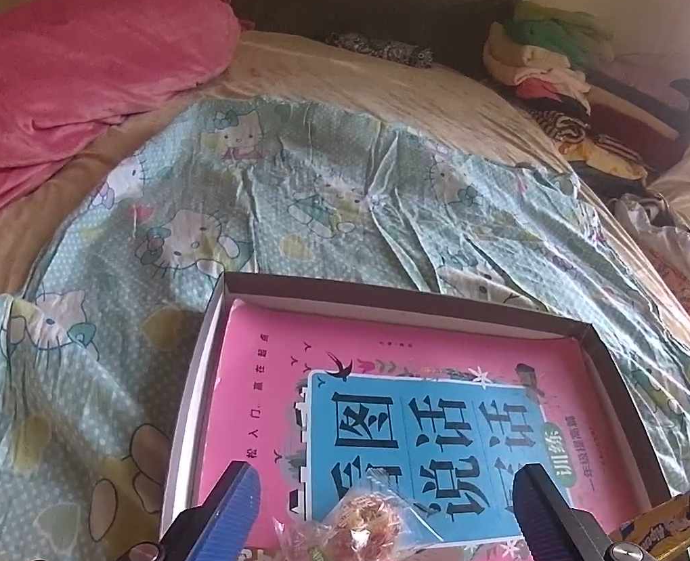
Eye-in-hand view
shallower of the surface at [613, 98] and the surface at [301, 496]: the surface at [301, 496]
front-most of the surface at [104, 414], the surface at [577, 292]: the surface at [104, 414]
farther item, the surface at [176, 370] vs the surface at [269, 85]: the surface at [269, 85]
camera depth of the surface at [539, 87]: 136.0 centimeters
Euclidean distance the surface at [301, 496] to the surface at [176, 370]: 10.8 centimeters
